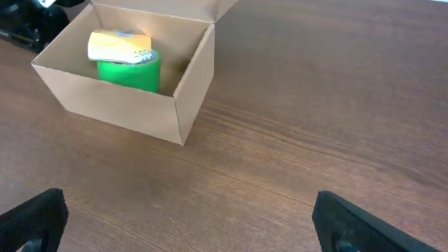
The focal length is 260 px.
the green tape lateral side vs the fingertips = Left.
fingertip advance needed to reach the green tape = 26.0cm.
